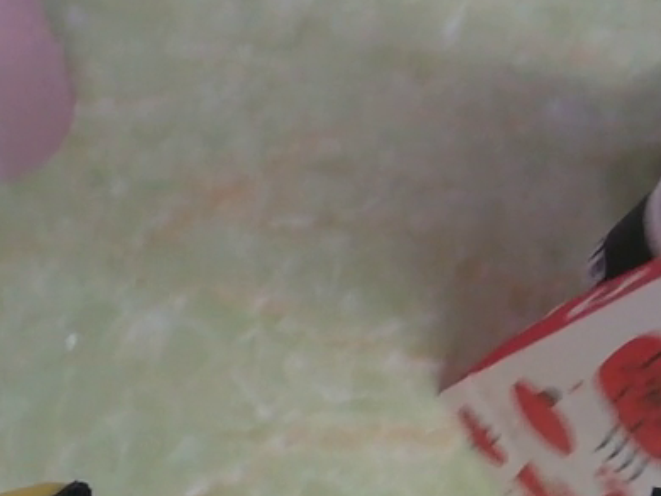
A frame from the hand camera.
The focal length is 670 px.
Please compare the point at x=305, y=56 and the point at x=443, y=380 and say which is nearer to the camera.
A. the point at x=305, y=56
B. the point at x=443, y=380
B
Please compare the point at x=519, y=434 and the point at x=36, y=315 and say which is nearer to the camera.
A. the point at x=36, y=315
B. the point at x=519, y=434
B
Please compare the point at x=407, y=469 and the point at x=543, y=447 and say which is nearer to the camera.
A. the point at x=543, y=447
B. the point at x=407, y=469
A
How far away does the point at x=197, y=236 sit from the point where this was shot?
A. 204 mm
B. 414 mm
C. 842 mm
B
